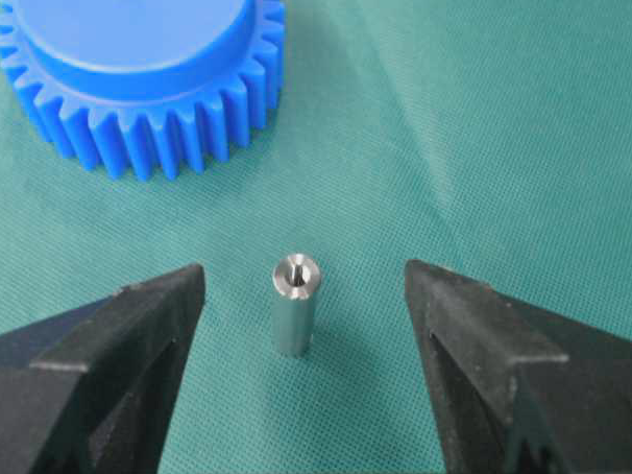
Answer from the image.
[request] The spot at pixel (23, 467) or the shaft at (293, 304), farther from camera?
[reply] The shaft at (293, 304).
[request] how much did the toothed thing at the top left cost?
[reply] can't tell from a photo
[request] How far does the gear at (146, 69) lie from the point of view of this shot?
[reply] 15.5 centimeters.
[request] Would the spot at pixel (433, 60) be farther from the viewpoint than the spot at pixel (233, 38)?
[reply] Yes.
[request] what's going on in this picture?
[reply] a gripper's two dark fingers are either side of a small metallic cylinder standing on a green surface, with part of a blue gear at the top left.
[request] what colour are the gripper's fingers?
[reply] they're black.
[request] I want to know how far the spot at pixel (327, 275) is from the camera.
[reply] 17.4 centimeters.
